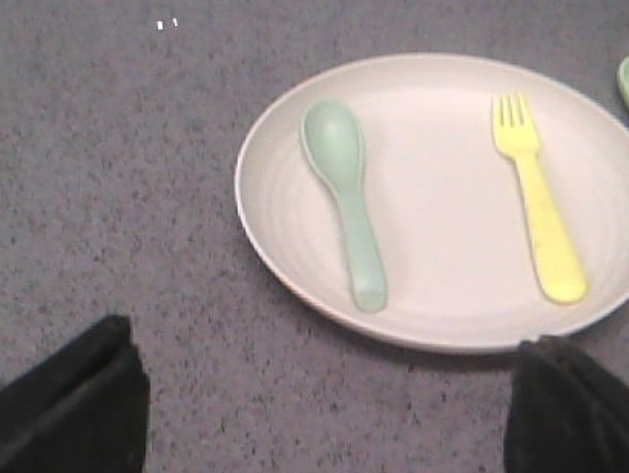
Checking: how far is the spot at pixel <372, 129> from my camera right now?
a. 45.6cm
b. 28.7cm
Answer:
a.
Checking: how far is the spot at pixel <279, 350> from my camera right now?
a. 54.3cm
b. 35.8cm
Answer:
b.
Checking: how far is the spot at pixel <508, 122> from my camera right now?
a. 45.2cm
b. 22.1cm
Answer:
a.
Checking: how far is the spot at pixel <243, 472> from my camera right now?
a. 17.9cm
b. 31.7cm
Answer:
b.
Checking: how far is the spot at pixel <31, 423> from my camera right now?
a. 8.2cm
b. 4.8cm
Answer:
a.
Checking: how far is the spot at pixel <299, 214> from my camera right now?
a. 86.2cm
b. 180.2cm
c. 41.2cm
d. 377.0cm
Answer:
c.
